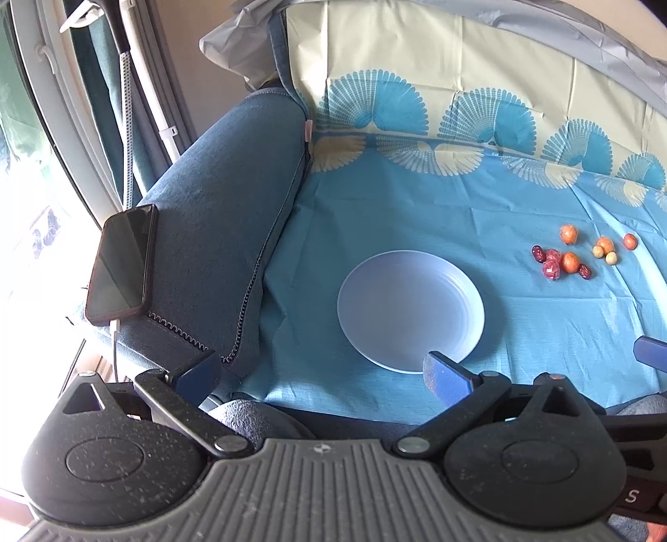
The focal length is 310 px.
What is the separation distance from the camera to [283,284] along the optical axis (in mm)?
445

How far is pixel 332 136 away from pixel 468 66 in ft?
1.237

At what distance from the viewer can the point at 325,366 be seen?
35.6cm

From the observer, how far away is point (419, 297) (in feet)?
1.353

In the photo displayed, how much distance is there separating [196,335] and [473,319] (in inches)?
13.05

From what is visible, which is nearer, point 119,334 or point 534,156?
point 119,334

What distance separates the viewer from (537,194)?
54.8cm

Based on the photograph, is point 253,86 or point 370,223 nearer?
point 370,223

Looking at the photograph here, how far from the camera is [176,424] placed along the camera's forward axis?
6.6 cm

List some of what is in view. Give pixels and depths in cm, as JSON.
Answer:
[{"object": "dark phone", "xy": [121, 265], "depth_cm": 27.3}, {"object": "empty pale blue plate", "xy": [411, 311], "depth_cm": 40.1}, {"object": "blue sofa armrest", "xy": [225, 234], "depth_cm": 37.1}]

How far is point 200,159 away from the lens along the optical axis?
0.422m

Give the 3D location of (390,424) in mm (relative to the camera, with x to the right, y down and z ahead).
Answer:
(72, 160, 308)

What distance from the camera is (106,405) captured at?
0.065 m

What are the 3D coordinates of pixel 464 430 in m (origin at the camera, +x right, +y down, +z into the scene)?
(0.035, 0.038, 0.065)

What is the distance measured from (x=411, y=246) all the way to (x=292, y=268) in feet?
0.634

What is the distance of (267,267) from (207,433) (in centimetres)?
41.0

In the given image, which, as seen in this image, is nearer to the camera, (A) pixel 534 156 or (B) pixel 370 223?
(B) pixel 370 223

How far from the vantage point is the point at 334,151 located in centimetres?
70.0
